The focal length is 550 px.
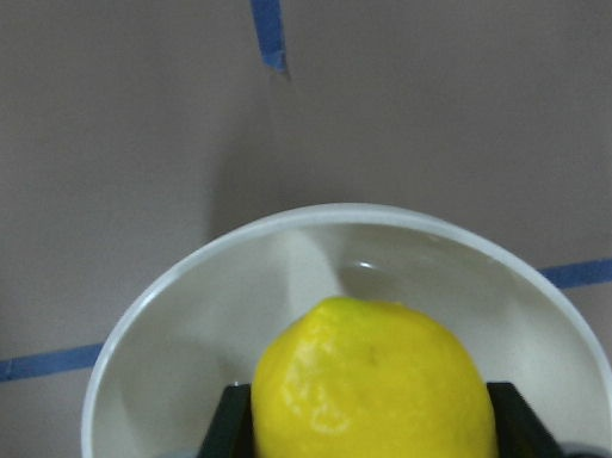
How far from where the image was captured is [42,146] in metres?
0.213

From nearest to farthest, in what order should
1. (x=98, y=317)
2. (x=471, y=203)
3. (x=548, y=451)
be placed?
1. (x=548, y=451)
2. (x=471, y=203)
3. (x=98, y=317)

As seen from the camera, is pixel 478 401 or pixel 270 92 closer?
pixel 478 401

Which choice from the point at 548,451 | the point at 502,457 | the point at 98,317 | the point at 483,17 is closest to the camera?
the point at 548,451

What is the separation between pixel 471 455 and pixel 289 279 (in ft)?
0.327

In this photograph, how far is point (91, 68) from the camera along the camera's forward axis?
0.203 m

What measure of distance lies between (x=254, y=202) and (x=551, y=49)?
120mm

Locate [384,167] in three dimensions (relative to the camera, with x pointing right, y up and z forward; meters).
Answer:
(0.029, 0.023, 0.205)

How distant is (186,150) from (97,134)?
0.034 metres

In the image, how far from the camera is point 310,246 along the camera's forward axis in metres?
0.207

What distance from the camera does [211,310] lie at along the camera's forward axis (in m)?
0.209

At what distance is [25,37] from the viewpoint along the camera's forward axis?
0.201 metres

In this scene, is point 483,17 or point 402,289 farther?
point 402,289

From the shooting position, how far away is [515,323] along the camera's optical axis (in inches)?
8.42

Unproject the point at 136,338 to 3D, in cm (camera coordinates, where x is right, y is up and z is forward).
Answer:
(-5.8, -3.7, 19.4)

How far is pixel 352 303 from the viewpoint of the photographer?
0.153 m

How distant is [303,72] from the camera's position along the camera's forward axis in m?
0.197

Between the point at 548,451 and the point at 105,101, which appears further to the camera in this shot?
the point at 105,101

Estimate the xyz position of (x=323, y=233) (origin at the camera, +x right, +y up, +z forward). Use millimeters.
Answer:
(7, -2, 204)

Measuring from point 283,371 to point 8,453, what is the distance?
0.187 meters

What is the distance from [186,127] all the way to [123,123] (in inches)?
0.93

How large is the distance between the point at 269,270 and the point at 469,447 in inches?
3.98

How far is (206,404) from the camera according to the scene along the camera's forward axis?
218 millimetres
